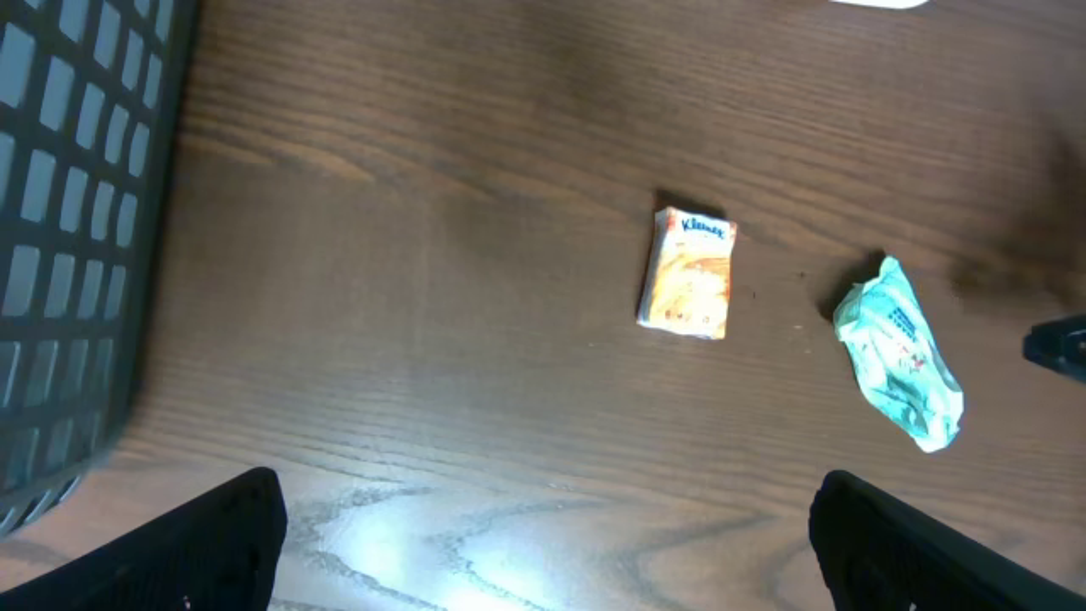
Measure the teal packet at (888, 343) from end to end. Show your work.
True size ≈ 11.4 cm
Edge pixels: (860, 285), (940, 448)
Apparent size = √((940 - 860)² + (448 - 285)²) = 182 px
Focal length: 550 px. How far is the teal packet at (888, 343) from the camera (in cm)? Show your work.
Depth = focal length · true size / apparent size = 550 · 11.4 / 182 = 34.5 cm
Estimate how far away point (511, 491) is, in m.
0.343
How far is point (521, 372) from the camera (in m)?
0.348
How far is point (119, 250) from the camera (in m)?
0.274
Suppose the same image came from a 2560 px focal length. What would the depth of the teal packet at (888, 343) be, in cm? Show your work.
Depth = focal length · true size / apparent size = 2560 · 11.4 / 182 = 160.4 cm
